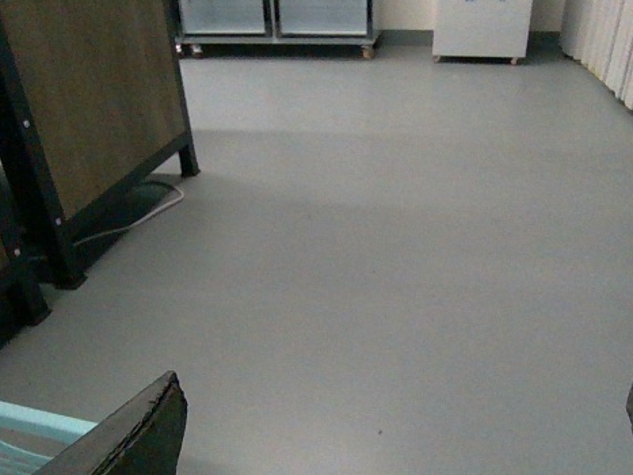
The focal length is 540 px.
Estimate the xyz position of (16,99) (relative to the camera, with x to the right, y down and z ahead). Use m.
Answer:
(-0.538, -0.247, 1.015)

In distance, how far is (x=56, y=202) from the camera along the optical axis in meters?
1.123

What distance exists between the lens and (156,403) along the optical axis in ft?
0.290

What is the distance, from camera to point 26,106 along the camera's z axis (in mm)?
1040

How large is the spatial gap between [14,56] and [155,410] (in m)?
1.108

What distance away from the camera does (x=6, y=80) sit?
0.990 meters

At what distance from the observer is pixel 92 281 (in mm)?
1238

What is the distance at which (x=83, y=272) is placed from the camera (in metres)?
1.275

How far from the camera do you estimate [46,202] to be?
1095 mm

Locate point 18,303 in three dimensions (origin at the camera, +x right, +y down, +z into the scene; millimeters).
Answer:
(-581, 130, 1081)

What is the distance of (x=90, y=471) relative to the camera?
73 mm

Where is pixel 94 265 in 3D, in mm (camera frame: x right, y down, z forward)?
(-521, 67, 1299)

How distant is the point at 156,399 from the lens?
3.51 inches
